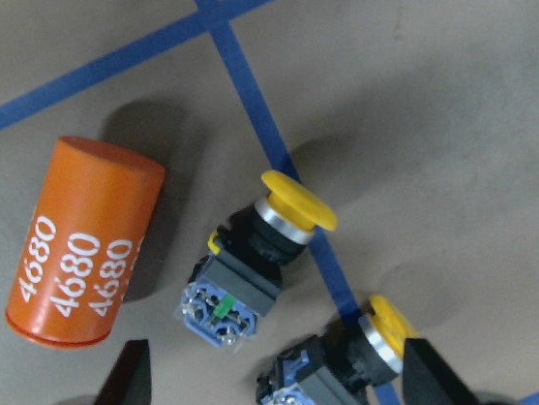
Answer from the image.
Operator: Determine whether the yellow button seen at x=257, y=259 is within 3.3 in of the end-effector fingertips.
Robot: Yes.
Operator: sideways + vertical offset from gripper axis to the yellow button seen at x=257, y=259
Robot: 0.3 in left, 1.0 in up.
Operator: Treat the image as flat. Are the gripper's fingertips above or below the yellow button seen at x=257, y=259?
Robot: Below.
